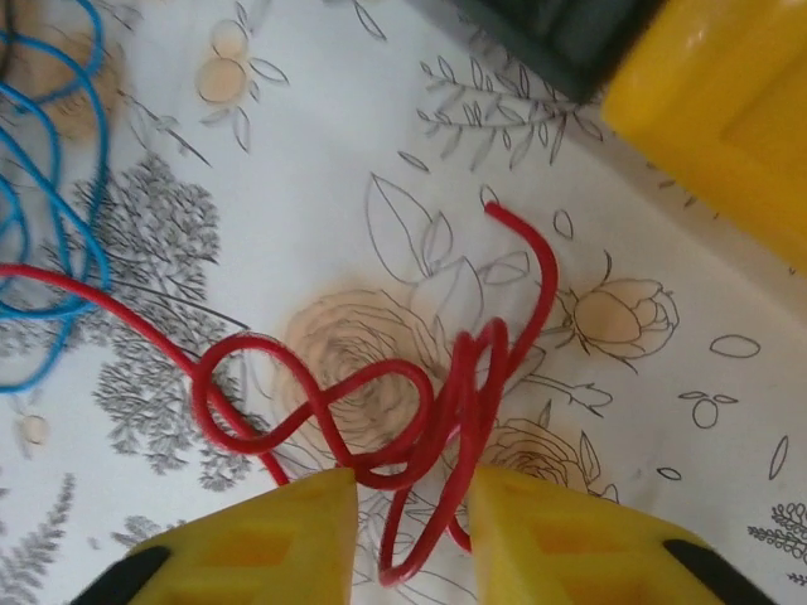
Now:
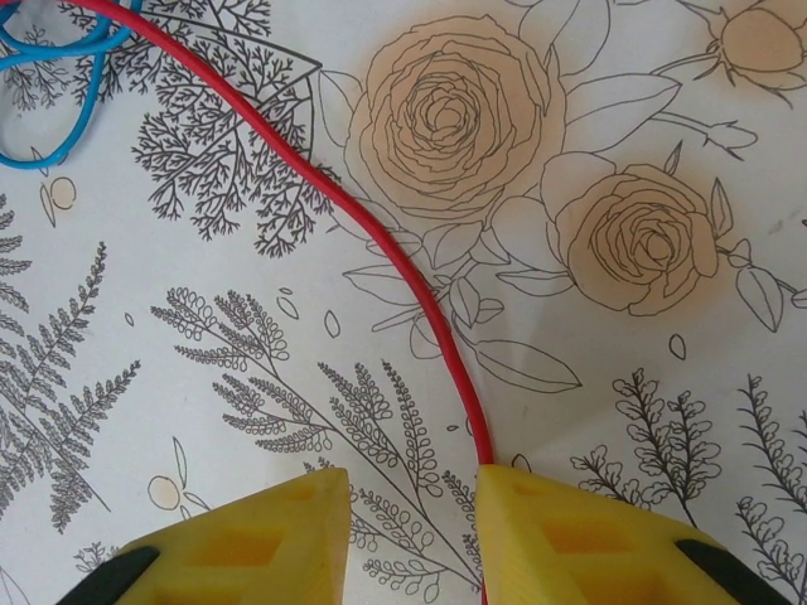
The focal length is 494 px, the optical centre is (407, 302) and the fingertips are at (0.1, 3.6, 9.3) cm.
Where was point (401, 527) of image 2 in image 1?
out of view
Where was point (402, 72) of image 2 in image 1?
[315, 335]
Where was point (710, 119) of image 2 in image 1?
[572, 381]
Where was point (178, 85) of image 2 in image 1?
[130, 339]
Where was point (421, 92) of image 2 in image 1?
[332, 353]
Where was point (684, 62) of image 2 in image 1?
[545, 333]
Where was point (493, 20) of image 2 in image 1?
[387, 295]
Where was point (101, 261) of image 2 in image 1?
[68, 490]
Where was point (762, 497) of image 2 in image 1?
out of view
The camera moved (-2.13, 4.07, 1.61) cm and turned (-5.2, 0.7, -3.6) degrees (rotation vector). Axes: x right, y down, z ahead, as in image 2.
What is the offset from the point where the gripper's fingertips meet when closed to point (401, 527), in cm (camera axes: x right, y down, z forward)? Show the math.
In image 1: out of view, so can't triangulate
Depth by eye: about 10.1 cm
Right of the camera = (x - centre x) * depth / focal length = (401 - 407) * 10.1 / 494 = -0.1 cm
Down from the camera = (y - centre y) * depth / focal length = (527 - 302) * 10.1 / 494 = 4.6 cm
From the fingertips = (right, down, depth) - fingertips = (-0.1, 4.6, 10.1) - (0.1, 3.6, 9.3) = (-0.2, 1.0, 0.8) cm
Would the fingertips close on that exact spot? maybe
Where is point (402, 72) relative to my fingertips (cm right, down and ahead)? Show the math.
In image 1: (315, 335)
Lens distortion: small
With the camera's turn undone = (315, 335) rotated by (5.2, -0.7, 3.6) degrees = (308, 284)
Parallax in y = 284 - 72 = 212 px
Pixels from centre = 284 - 302 = -18 px
Depth = (focal length * move down - pixels from centre * move ahead) / parallax = (494 * 4.07 - (-18) * 1.61) / 212 = (2010.58 - (-28.98)) / 212 = 2039.56 / 212 = 9.6 cm
Right of the camera = (x - centre x) * depth / focal length = (402 - 407) * 9.6 / 494 = -0.1 cm
Down from the camera = (y - centre y) * depth / focal length = (72 - 302) * 9.6 / 494 = -4.5 cm
From the fingertips = (right, down, depth) - fingertips = (-0.1, -4.5, 9.6) - (0.1, 3.6, 9.3) = (-0.2, -8.1, 0.3) cm
Would the fingertips close on that exact spot? no
